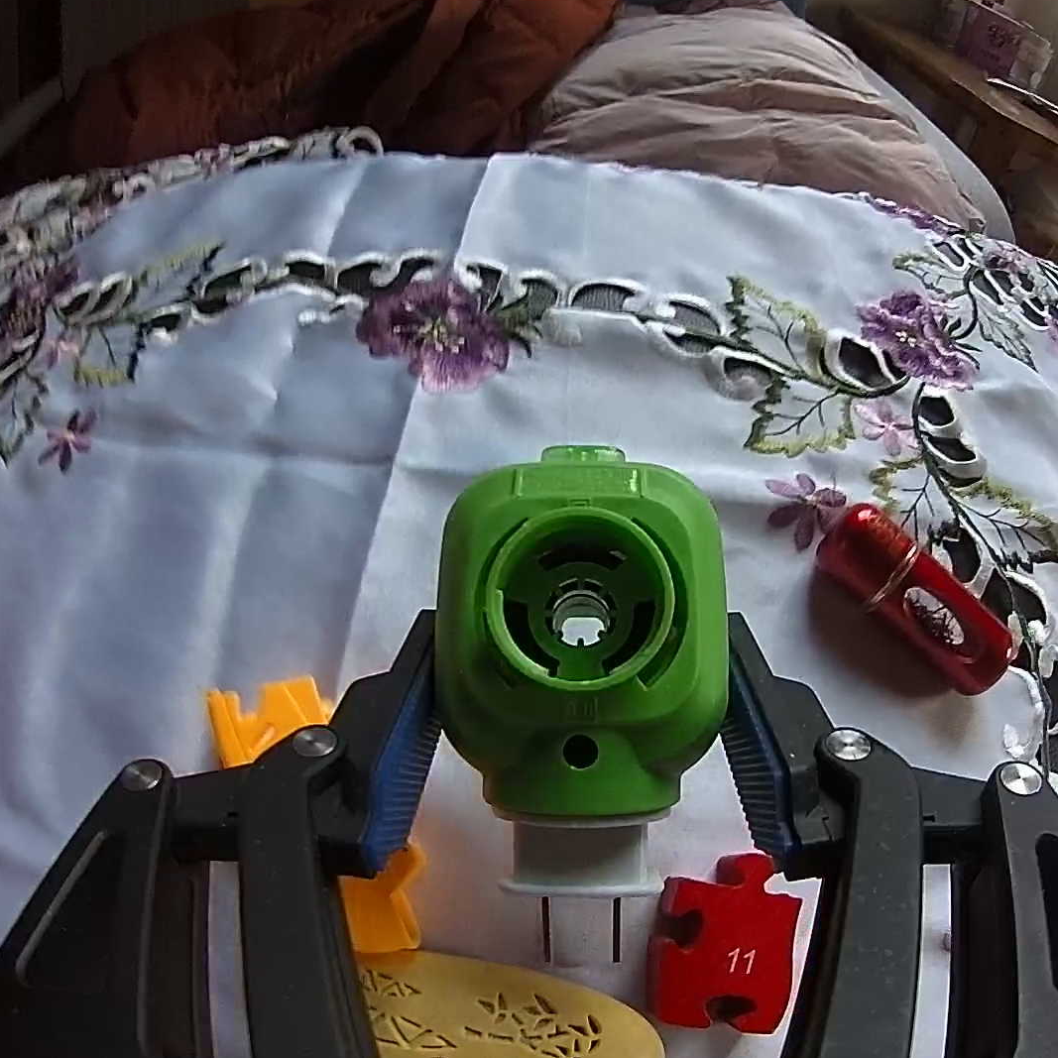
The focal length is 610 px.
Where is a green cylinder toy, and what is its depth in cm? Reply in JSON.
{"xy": [580, 619], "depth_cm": 9.0}
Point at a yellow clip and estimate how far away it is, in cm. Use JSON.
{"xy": [382, 923], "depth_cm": 9.2}
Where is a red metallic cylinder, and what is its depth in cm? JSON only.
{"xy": [905, 587], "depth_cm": 15.2}
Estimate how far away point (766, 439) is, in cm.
20.0
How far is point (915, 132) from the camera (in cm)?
39.5
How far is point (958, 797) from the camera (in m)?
0.06
